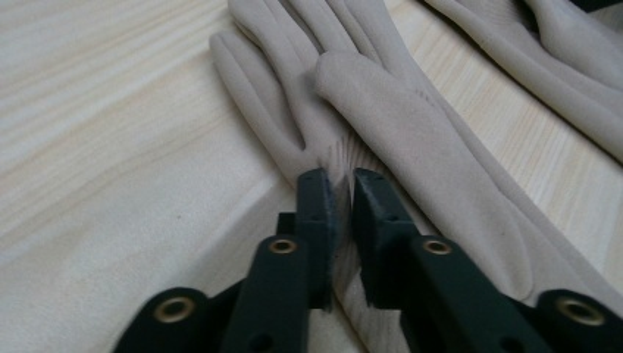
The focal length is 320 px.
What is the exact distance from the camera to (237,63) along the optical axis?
0.12 meters

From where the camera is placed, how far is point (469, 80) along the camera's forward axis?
16.3cm

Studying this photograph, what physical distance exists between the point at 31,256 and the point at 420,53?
18.0 cm

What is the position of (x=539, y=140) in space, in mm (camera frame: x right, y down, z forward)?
(111, -18, 154)

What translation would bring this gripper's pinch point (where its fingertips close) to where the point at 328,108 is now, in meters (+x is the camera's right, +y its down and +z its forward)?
(-0.003, -0.033, 0.003)

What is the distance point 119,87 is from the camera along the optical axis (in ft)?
0.40

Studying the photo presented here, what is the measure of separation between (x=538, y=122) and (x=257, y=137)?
0.465ft

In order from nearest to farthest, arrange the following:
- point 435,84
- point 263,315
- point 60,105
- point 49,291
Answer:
point 263,315 → point 49,291 → point 60,105 → point 435,84

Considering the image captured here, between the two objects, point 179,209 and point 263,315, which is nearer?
point 263,315

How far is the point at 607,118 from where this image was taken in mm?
157

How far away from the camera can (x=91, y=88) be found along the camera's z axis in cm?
12.0

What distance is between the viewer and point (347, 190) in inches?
3.98

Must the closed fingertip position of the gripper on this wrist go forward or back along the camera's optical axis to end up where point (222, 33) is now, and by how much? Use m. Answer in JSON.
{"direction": "forward", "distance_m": 0.021}

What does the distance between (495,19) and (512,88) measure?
45mm

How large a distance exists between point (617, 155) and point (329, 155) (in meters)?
0.15

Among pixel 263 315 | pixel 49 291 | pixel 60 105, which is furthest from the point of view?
pixel 60 105

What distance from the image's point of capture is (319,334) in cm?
8.9

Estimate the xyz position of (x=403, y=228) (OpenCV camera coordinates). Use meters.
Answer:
(0.021, 0.012, 0.073)

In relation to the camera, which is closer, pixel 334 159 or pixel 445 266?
pixel 445 266

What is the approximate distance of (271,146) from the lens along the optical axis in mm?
106

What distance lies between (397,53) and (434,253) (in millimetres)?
106

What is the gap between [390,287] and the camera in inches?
2.91

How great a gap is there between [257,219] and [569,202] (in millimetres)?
137

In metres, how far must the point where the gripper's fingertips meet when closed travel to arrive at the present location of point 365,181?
0.02

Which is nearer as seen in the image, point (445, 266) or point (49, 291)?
point (445, 266)

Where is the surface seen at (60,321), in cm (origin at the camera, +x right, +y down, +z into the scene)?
(-7.0, 4.1, 8.9)

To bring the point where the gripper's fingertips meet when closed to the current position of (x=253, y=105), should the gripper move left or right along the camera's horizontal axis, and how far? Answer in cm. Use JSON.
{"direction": "left", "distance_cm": 3.0}
